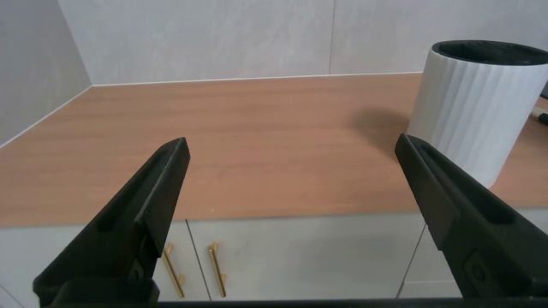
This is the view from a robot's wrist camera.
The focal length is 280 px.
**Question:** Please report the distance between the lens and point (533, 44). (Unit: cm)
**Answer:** 86.8 cm

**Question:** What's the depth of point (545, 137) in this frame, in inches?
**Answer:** 22.1 in

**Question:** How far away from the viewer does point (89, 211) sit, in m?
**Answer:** 0.418 m

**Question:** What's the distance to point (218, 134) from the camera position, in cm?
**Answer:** 59.6 cm

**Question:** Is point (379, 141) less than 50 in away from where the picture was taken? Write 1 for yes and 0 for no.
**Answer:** 1

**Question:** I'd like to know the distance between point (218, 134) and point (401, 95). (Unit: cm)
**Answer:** 50.4 cm

